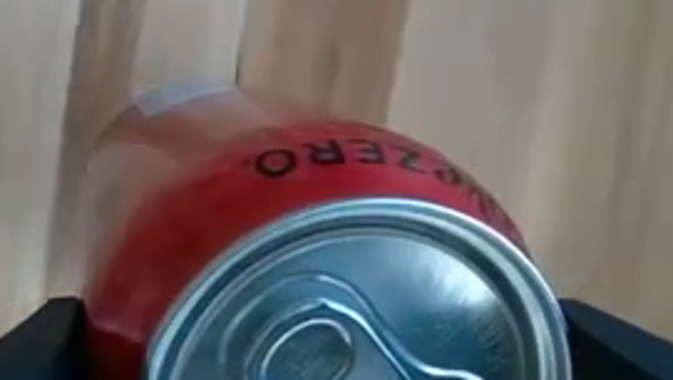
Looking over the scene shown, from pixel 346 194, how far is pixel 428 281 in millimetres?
14

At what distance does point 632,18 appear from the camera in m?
0.247

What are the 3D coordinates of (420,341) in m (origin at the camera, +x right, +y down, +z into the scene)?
(0.010, 0.018, 0.097)

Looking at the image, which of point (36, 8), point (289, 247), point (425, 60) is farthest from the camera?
point (425, 60)

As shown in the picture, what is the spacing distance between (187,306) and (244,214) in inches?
0.48

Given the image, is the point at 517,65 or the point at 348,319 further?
the point at 517,65

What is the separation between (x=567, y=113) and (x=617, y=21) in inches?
1.19

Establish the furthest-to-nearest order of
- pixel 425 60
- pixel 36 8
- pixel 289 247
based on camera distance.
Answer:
pixel 425 60
pixel 36 8
pixel 289 247

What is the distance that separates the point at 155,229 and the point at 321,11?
14.5 centimetres

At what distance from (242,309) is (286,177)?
17mm

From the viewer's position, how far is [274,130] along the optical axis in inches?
4.23

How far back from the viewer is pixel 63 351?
0.276ft

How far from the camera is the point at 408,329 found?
0.096 metres

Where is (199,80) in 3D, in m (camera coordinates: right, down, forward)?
(-0.039, -0.031, 0.224)

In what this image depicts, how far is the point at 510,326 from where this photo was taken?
9.9cm

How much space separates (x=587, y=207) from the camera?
0.252 m

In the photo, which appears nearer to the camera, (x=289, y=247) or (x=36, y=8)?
(x=289, y=247)

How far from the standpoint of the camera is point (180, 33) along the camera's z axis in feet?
0.727

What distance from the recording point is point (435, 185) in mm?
98

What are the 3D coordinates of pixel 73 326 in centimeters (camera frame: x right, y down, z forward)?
(-3.1, 1.6, 9.1)

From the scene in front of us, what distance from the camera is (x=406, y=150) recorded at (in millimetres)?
103

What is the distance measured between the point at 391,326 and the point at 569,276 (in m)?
0.171
